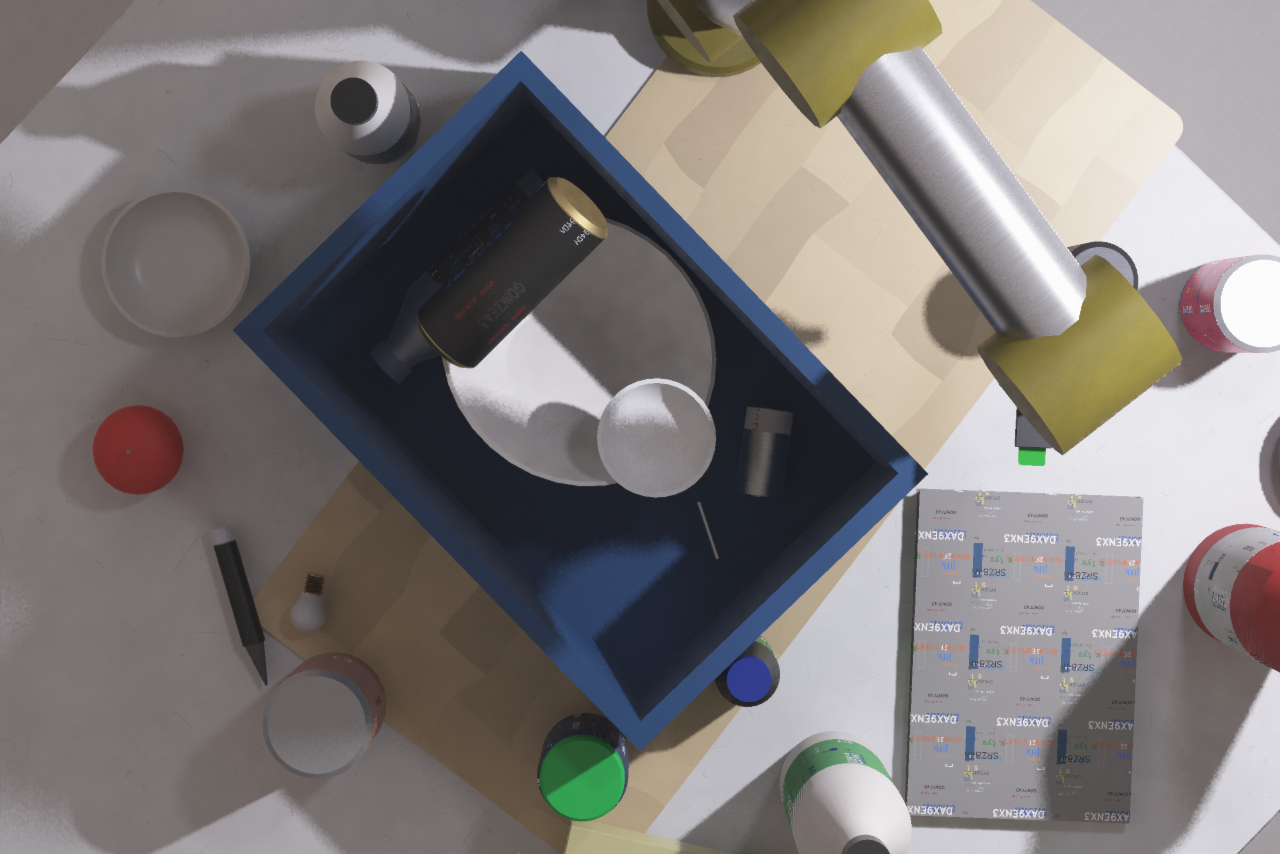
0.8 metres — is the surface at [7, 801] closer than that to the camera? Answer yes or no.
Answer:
No.
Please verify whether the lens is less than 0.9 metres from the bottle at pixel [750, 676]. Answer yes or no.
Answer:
No.
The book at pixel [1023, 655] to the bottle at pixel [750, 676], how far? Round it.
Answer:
0.2 metres.
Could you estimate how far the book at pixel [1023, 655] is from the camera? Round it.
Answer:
1.9 metres.
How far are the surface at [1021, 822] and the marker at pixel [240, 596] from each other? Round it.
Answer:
0.6 metres.
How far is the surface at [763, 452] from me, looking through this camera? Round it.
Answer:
1.9 metres.
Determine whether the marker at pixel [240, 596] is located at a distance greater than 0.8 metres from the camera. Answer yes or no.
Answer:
Yes.
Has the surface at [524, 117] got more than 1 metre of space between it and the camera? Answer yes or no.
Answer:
Yes.
